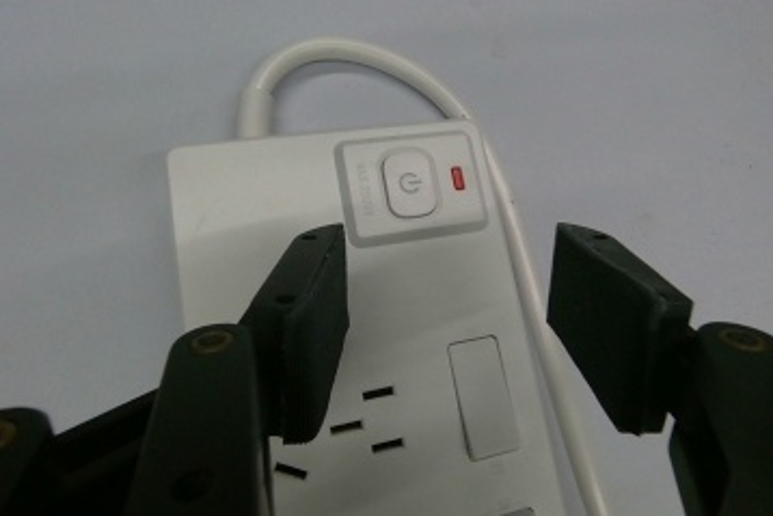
Input: Find the true width of the push switch near <407, 171>. Report lengths in cm.
Output: 1.4 centimetres
